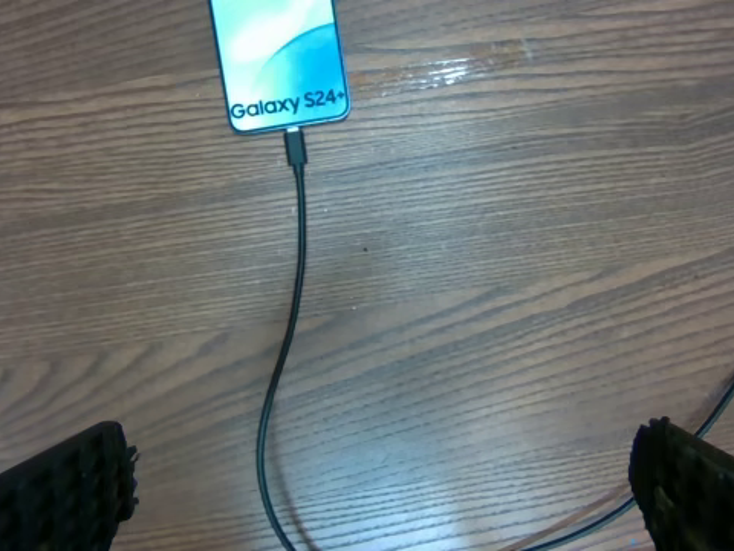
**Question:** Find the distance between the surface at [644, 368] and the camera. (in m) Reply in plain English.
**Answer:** The surface at [644, 368] is at a depth of 0.327 meters.

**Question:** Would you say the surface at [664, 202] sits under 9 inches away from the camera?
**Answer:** No.

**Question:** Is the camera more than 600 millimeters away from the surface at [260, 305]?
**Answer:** No.

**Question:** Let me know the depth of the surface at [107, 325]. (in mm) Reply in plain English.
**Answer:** Measured from the camera, the surface at [107, 325] is 318 millimeters away.

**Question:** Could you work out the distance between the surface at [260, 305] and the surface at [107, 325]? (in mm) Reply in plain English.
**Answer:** As the crow flies, the surface at [260, 305] to the surface at [107, 325] is 98 millimeters.

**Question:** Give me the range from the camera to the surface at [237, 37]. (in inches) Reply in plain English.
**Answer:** Along the camera's viewing axis, the surface at [237, 37] is 11.8 inches out.

